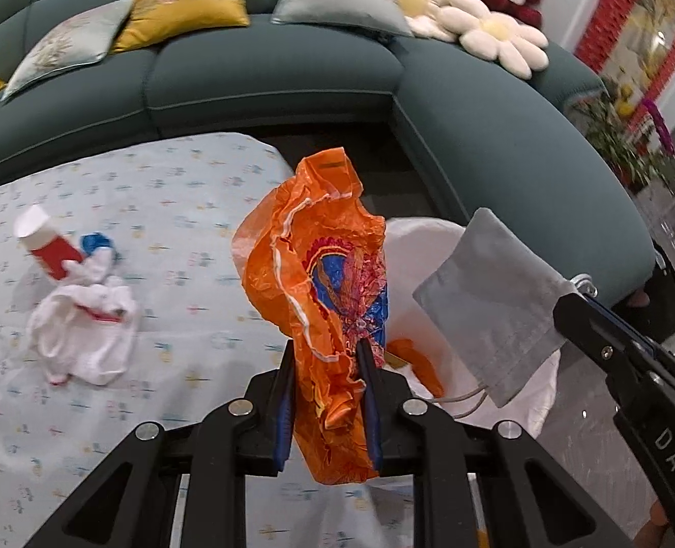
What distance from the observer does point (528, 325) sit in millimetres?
132

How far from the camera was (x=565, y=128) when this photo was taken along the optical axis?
729 mm

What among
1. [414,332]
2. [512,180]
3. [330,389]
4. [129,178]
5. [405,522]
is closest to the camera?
[330,389]

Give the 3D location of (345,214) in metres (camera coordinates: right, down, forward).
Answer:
(0.004, -0.027, 0.141)

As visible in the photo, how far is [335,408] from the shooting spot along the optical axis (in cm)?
8.6

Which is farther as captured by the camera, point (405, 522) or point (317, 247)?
point (405, 522)

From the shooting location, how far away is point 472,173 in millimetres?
567

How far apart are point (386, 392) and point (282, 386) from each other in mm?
31

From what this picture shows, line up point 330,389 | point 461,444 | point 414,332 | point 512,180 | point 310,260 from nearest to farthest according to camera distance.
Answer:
point 461,444
point 330,389
point 310,260
point 414,332
point 512,180

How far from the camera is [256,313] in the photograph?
0.858ft

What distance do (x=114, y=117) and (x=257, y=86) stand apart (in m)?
0.383

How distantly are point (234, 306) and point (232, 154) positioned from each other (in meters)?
0.206

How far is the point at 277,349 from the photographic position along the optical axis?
24.8cm

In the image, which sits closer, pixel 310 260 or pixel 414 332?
pixel 310 260

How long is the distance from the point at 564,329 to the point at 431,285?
92 millimetres

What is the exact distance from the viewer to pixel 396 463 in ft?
0.214

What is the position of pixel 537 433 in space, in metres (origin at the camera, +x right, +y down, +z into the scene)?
(0.187, 0.149, 0.218)

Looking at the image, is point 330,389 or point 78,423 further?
point 78,423

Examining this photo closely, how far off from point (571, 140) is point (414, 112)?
527 millimetres

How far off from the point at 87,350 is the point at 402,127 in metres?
0.848

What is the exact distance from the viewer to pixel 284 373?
0.093 metres

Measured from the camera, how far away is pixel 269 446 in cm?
6.8

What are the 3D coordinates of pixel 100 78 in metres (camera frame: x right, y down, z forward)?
(-0.616, -0.512, 0.518)
